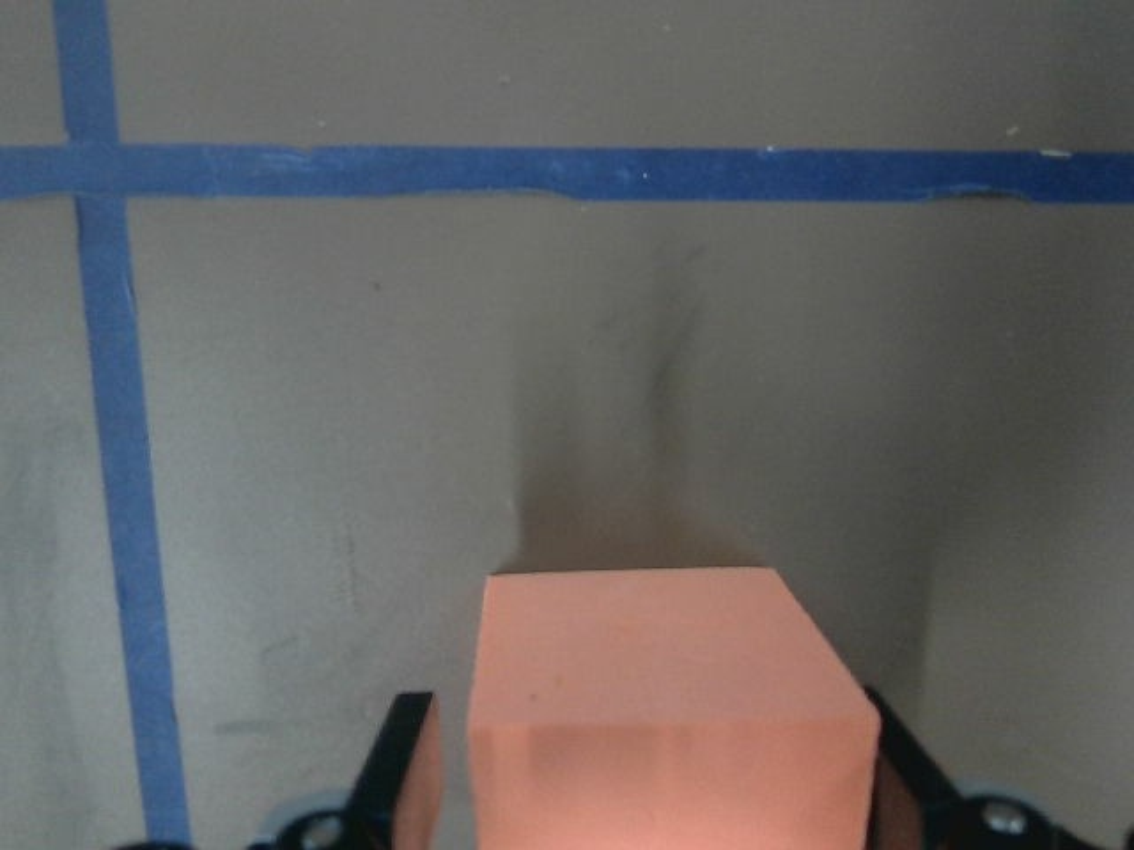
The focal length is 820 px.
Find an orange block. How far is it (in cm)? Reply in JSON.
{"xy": [674, 710], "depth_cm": 12.2}
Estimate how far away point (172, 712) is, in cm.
18.1
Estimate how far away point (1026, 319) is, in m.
0.167
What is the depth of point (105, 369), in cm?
16.5
